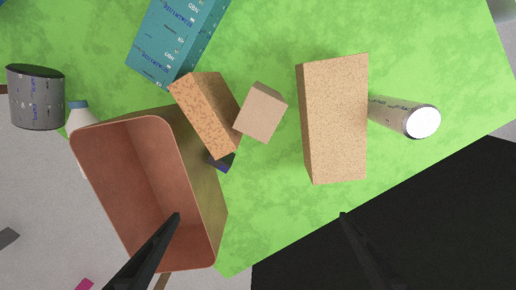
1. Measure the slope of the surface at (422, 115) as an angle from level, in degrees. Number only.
0
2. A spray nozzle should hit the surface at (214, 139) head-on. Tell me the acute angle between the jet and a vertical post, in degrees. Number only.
0
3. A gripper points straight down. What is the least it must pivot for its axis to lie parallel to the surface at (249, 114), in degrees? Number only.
90
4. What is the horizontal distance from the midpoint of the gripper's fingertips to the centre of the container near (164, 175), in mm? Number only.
237
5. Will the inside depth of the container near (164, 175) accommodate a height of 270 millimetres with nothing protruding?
No.
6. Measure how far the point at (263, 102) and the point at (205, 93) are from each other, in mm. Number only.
75
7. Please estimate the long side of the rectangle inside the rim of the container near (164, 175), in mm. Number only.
308
